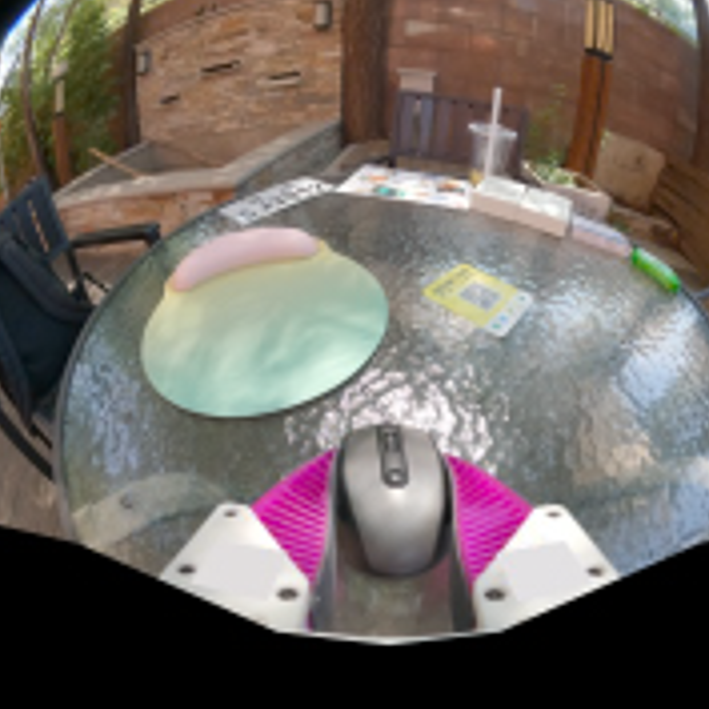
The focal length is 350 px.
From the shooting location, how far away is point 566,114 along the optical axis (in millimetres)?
2234

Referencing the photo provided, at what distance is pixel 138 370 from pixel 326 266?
21.0 centimetres

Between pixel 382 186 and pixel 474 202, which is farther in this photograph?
pixel 382 186

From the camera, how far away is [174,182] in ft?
5.119

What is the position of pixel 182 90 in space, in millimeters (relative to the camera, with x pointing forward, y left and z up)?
(2610, 2003, 2790)

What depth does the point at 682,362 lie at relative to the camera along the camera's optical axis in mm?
245

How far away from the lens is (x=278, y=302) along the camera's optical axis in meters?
0.312

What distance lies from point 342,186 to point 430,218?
177mm

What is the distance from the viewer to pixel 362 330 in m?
0.285

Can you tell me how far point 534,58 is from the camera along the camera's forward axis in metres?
1.942

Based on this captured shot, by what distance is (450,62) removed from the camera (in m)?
2.230

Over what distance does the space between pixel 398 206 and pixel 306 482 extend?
1.443 feet

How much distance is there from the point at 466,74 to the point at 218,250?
3283 millimetres

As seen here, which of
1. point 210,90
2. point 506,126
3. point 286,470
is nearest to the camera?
point 286,470

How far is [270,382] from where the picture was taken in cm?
24.9

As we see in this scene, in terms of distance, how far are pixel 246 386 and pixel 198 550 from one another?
0.175 metres

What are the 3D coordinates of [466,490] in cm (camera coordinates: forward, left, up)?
(11.8, -4.0, -5.1)

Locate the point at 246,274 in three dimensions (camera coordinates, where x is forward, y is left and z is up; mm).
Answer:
(342, 112, 80)

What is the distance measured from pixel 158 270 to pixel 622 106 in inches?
153.84

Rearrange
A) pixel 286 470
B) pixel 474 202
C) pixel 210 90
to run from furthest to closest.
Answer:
1. pixel 210 90
2. pixel 474 202
3. pixel 286 470

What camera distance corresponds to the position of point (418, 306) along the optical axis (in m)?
0.310

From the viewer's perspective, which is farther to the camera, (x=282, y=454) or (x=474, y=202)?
(x=474, y=202)

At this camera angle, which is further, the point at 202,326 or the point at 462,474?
the point at 202,326
